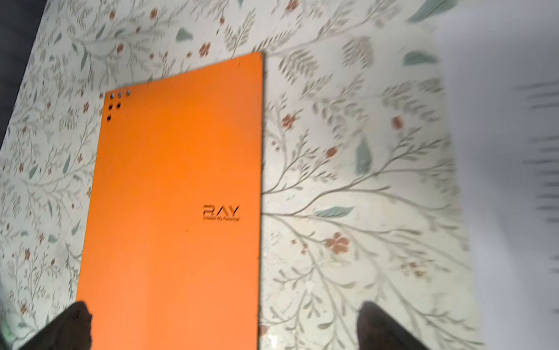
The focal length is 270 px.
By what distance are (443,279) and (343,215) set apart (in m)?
0.068

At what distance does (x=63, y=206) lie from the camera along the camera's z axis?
0.362 metres

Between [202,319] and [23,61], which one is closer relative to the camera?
[202,319]

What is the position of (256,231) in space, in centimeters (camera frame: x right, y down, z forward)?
(-2.2, 4.7, 24.6)

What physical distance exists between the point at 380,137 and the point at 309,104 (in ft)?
0.208

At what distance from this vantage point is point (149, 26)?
0.349 m

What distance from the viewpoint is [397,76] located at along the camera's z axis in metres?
0.227

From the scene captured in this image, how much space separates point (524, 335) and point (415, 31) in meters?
0.193

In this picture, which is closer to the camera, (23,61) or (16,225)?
(16,225)

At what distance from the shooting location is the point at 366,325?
0.335 feet

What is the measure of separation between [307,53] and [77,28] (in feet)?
1.492

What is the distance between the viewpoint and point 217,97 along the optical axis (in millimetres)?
283

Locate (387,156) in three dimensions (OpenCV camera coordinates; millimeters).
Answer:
(77, -13, 221)

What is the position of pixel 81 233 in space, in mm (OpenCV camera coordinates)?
(-277, 77, 337)

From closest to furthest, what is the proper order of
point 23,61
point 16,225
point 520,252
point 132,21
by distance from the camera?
point 520,252, point 132,21, point 16,225, point 23,61

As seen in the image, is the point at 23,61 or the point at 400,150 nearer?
the point at 400,150

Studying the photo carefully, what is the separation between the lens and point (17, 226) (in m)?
0.406

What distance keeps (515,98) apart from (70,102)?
542mm

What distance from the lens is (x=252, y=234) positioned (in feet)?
0.809

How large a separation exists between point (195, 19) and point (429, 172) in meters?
0.291

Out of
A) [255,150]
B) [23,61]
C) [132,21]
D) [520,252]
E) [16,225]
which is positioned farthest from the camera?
[23,61]

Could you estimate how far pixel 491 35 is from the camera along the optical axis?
0.211m

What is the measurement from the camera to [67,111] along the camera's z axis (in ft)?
1.307
